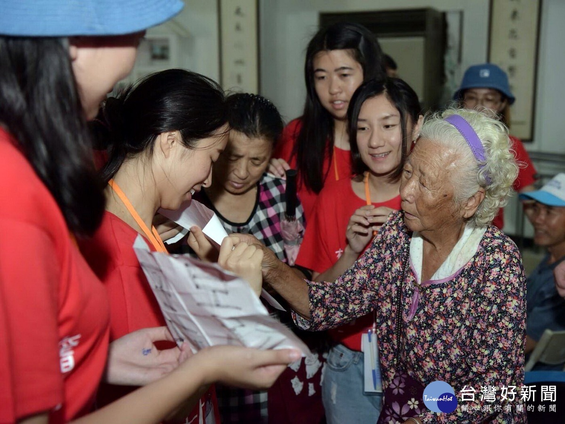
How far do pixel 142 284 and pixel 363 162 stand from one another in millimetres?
1189

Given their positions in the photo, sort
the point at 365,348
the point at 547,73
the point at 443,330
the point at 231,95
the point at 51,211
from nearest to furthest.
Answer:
the point at 51,211 → the point at 443,330 → the point at 365,348 → the point at 231,95 → the point at 547,73

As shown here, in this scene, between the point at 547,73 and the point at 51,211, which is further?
the point at 547,73

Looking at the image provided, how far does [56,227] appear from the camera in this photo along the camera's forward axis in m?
0.73

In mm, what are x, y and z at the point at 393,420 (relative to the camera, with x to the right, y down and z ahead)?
(326, 611, 1578)

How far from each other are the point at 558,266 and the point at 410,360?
857mm

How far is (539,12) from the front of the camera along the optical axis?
15.6ft

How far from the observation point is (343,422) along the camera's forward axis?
1977mm

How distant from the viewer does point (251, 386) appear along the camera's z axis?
3.00 feet

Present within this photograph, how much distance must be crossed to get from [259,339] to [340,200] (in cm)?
128

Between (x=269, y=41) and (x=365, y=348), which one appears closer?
(x=365, y=348)

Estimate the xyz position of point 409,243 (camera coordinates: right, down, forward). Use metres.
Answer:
(0.38, 0.09, 1.63)

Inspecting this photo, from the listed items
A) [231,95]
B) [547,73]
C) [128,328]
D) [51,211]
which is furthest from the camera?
[547,73]

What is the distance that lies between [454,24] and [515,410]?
4411 millimetres

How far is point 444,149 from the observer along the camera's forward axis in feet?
4.87

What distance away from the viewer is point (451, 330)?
1466 mm

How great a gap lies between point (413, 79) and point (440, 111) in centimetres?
358

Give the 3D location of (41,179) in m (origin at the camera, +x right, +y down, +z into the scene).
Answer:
(-0.33, -0.04, 0.74)

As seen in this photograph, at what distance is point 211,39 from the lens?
571 centimetres

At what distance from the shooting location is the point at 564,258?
103 inches

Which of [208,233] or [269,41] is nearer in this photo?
[208,233]

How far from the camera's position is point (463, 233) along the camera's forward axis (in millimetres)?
1556

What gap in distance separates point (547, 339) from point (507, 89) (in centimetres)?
179
